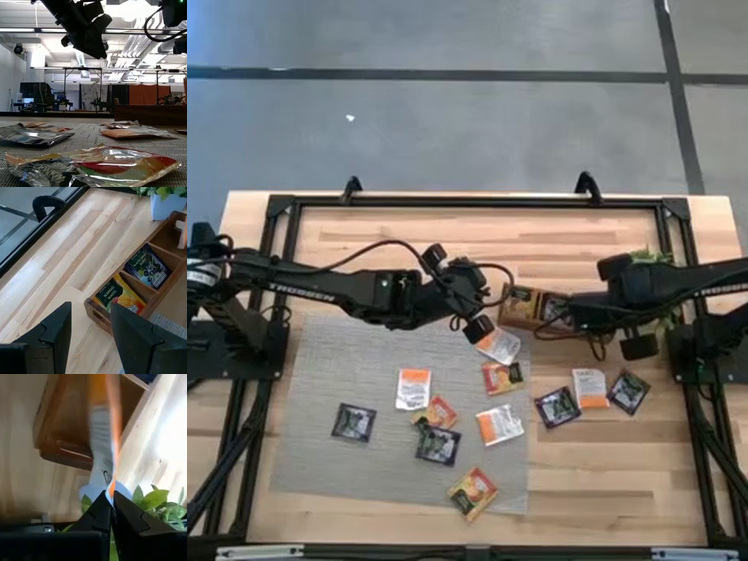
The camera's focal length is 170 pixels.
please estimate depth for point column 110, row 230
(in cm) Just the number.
40.8
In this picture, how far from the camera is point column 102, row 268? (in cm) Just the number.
34.6
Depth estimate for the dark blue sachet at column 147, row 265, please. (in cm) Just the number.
29.6
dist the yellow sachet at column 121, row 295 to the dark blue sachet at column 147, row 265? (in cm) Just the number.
7.5
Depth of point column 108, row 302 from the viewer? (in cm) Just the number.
25.7
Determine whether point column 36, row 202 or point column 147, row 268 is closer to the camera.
point column 147, row 268
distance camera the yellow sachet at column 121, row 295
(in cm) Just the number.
26.7
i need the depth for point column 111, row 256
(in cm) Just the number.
36.2
